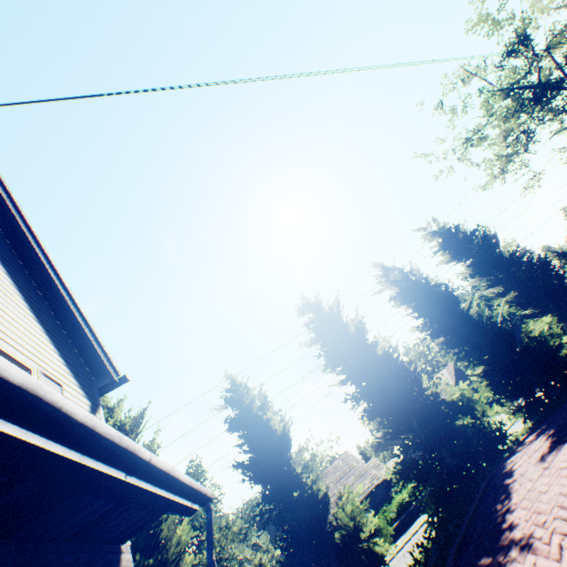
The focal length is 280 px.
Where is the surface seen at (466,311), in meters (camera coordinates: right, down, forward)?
(9.21, 1.40, 14.27)

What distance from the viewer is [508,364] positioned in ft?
42.0

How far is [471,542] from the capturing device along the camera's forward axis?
5230 millimetres

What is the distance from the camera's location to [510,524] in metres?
4.62

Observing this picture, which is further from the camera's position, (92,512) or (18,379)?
(92,512)

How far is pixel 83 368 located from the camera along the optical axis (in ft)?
21.3

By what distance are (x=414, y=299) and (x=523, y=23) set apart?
22630mm

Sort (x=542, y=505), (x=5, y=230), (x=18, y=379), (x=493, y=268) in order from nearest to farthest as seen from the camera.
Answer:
(x=18, y=379)
(x=542, y=505)
(x=5, y=230)
(x=493, y=268)

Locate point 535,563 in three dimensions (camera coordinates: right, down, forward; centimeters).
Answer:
(297, 330, 334)

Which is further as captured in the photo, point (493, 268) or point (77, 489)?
point (493, 268)

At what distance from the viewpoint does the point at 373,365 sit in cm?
1309

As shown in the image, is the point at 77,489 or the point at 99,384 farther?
the point at 99,384

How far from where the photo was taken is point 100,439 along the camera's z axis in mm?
2322

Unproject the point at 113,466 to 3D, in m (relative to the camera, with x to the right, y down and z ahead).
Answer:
(-1.59, 1.72, 2.66)

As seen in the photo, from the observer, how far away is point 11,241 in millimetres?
6148

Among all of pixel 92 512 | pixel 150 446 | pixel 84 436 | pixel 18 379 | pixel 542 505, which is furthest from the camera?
pixel 150 446

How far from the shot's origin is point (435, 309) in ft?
47.9

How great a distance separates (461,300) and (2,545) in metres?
50.5

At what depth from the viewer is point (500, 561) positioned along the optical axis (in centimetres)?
396

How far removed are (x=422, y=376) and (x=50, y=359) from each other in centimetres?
1259

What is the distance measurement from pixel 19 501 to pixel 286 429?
31.4 ft

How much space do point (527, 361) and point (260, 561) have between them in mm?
53335

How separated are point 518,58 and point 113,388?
3557 centimetres
